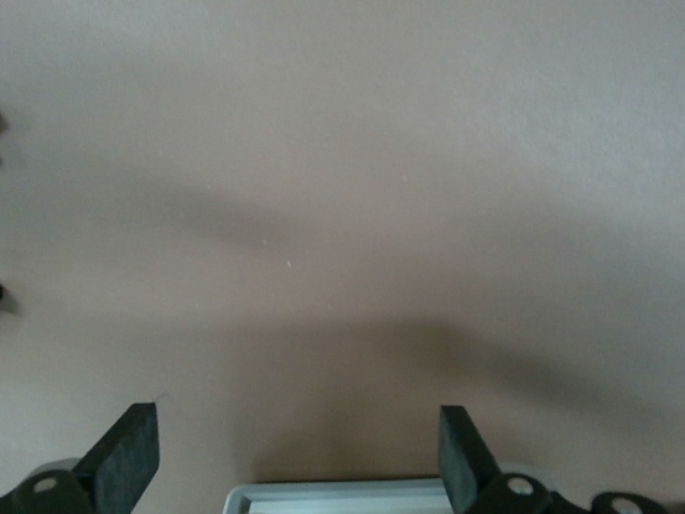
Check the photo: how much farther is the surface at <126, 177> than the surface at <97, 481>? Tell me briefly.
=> Roughly 24.1cm farther from the camera.
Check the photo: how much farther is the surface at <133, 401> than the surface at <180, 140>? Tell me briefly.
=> Roughly 7.3cm farther from the camera.
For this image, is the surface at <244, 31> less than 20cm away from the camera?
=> No.
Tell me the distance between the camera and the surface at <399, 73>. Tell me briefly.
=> 32.9cm from the camera.
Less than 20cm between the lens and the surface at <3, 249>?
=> No.
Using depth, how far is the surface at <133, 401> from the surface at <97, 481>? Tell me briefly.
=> Best guess: 33.7cm.
